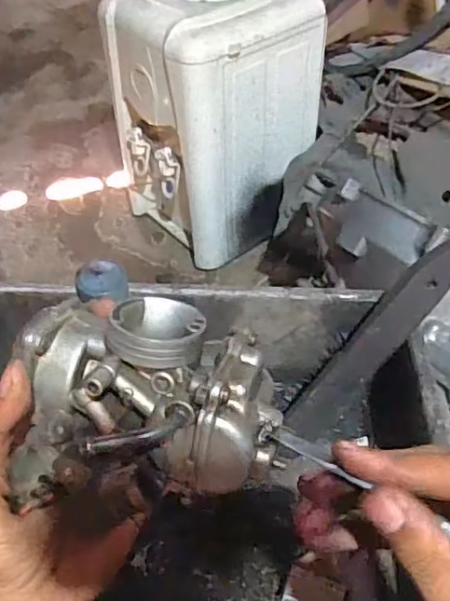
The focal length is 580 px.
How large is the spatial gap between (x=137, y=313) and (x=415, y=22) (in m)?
1.168

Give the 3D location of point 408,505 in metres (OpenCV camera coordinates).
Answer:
(0.063, 0.071, 0.202)

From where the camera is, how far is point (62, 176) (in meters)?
1.461

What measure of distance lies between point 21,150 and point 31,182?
0.558 feet

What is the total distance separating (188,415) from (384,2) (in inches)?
48.48

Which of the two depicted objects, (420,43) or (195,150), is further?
(420,43)

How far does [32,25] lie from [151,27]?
1.428 meters

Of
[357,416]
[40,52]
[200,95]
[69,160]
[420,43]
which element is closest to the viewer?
[357,416]

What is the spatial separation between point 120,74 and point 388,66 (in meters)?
0.510

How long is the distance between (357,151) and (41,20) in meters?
1.559

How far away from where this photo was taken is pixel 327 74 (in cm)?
119.9

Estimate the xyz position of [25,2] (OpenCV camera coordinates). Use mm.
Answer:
(-765, -1144, 2199)

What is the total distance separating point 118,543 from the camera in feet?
0.930

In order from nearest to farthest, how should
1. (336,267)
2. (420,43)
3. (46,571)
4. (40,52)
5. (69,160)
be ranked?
(46,571), (336,267), (420,43), (69,160), (40,52)

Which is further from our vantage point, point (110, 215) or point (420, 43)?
point (110, 215)

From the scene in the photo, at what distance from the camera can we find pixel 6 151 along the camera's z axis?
1.551 m

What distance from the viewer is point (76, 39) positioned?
6.497 feet

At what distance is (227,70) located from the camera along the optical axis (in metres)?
0.918

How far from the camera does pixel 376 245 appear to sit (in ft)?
2.227

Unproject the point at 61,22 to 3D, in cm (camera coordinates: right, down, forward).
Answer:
(-59.6, -100.8, 208.5)

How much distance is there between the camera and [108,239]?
1278 mm

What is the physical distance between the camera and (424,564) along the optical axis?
20.0 centimetres

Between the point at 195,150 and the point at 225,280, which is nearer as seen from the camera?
the point at 195,150
